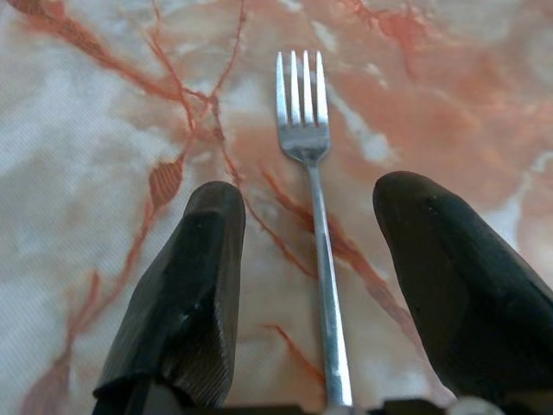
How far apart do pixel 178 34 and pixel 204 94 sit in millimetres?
44

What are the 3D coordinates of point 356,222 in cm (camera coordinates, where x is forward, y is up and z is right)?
(14.2, -0.8, 3.3)

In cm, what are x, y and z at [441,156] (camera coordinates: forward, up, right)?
(15.8, 2.2, 7.6)

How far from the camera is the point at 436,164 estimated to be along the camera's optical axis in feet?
0.511

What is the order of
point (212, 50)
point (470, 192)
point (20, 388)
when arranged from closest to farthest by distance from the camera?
point (20, 388), point (470, 192), point (212, 50)

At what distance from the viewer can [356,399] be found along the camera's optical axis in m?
0.115

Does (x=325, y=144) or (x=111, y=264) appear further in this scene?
(x=325, y=144)

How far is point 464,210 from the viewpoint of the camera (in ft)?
0.233

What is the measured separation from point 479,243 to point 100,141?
15.1 centimetres

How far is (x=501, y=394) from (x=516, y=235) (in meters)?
0.104

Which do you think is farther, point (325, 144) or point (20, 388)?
point (325, 144)

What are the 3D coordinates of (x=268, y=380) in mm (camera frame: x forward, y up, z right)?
(117, -61, -3)

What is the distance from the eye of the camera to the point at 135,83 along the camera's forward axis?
0.549 ft

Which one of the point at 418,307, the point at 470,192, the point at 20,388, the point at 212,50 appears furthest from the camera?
the point at 212,50

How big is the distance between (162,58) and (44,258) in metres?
0.109

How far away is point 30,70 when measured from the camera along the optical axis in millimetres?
168

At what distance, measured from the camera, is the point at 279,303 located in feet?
0.417

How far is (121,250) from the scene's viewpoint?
133 millimetres

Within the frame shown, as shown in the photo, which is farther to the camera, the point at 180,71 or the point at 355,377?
the point at 180,71

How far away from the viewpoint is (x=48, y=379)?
0.114 metres

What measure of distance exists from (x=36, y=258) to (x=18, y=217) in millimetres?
21

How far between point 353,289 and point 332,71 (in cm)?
11.0

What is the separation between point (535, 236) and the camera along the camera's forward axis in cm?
14.3
